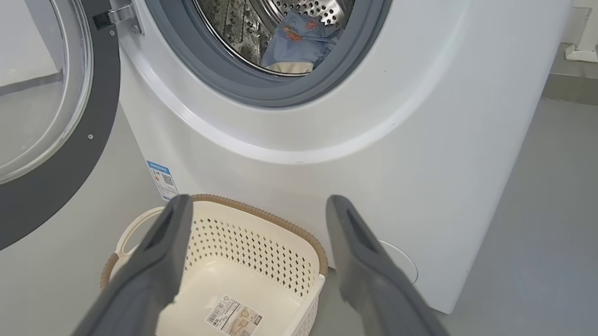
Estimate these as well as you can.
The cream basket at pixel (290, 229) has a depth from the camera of 489 mm.
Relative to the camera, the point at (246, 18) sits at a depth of 639 mm.
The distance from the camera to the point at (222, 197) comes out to 538 mm.
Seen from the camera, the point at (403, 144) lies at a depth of 366 mm.
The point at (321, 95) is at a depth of 400 mm.
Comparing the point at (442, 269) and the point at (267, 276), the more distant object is the point at (267, 276).
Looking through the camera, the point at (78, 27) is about 384 mm away.
